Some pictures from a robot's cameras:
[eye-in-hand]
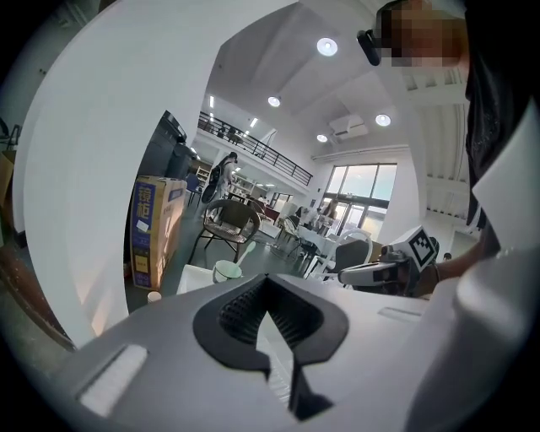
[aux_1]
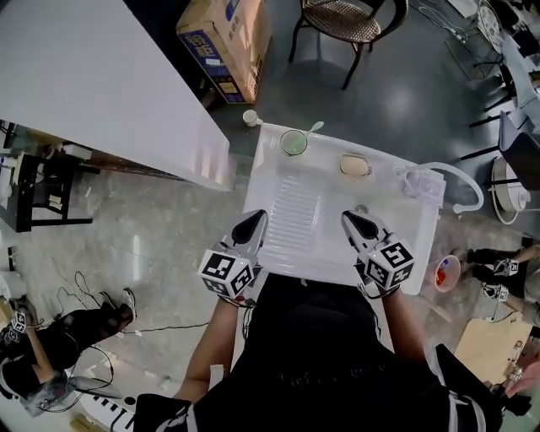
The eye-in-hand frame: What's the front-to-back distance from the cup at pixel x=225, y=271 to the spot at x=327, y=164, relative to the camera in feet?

20.9 ft behind.

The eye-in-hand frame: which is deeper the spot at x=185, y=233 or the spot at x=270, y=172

The more distant is the spot at x=270, y=172.

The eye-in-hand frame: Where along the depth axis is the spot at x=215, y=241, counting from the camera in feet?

5.8 ft from the camera.

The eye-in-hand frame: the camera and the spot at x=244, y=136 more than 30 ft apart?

No

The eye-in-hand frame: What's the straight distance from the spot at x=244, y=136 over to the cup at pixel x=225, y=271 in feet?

21.7 ft or so.

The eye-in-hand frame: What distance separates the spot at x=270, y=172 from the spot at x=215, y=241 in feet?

Just about 16.7 ft.

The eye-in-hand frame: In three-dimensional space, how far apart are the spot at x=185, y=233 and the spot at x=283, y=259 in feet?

Around 5.6 ft, point to point.

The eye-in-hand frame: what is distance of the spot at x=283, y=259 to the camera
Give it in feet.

It's about 7.6 ft away.

